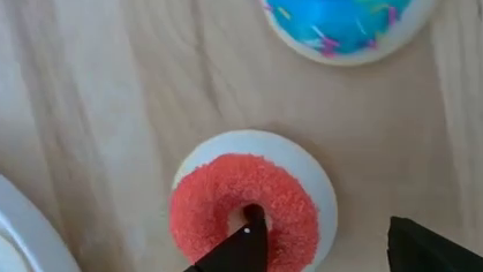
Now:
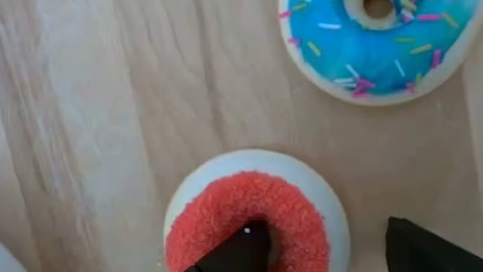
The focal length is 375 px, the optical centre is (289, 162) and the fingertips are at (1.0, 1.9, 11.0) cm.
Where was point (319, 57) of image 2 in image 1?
[290, 20]
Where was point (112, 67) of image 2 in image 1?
[117, 41]
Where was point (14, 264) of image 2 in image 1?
[45, 223]
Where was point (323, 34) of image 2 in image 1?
out of view
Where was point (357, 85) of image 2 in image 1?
[325, 45]
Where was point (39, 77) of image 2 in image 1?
[57, 51]
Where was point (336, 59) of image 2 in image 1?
[303, 21]
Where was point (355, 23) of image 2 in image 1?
out of view
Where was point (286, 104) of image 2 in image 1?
[270, 70]
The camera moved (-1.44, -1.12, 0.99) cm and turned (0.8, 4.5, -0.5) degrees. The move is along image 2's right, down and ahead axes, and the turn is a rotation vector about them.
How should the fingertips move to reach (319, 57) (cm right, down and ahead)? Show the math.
Same point in image 1: (290, 20)
Lens distortion: small
Corrected for the turn = (290, 20) rotated by (-0.8, -4.5, 0.5) degrees = (262, 25)
Parallax in x = 262 - 319 = -57 px
Pixels from centre = 262 - 289 = -27 px
Depth = (focal length × move right - pixels from centre × move ahead) / parallax = (375 × (-1.44) - (-27) × 0.99) / (-57) = (-540 - (-26.73)) / (-57) = -513.27 / (-57) = 9.0 cm
Right of the camera = (x - centre x) × depth / focal length = (319 - 289) × 9.0 / 375 = 0.7 cm
Down from the camera = (y - centre y) × depth / focal length = (57 - 162) × 9.0 / 375 = -2.5 cm
From the fingertips = (right, down, depth) - fingertips = (0.7, -2.5, 9.0) - (1.0, 1.9, 11.0) = (-0.3, -4.4, -2.0) cm
Between the fingers? no
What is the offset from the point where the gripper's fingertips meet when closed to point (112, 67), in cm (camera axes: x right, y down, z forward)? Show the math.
Same point in image 1: (117, 41)
Lens distortion: small
Corrected for the turn = (117, 41) rotated by (-0.8, -4.5, 0.5) degrees = (82, 40)
Parallax in x = 82 - 112 = -30 px
Pixels from centre = 82 - 289 = -207 px
Depth = (focal length × move right - pixels from centre × move ahead) / parallax = (375 × (-1.44) - (-207) × 0.99) / (-30) = (-540 - (-204.93)) / (-30) = -335.07 / (-30) = 11.2 cm
Right of the camera = (x - centre x) × depth / focal length = (112 - 289) × 11.2 / 375 = -5.3 cm
Down from the camera = (y - centre y) × depth / focal length = (67 - 162) × 11.2 / 375 = -2.8 cm
From the fingertips = (right, down, depth) - fingertips = (-5.3, -2.8, 11.2) - (1.0, 1.9, 11.0) = (-6.3, -4.7, 0.2) cm
Between the fingers? no
